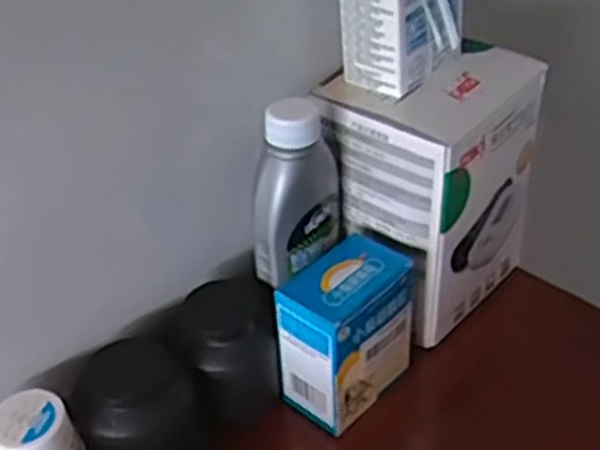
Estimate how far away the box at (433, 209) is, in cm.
54.9
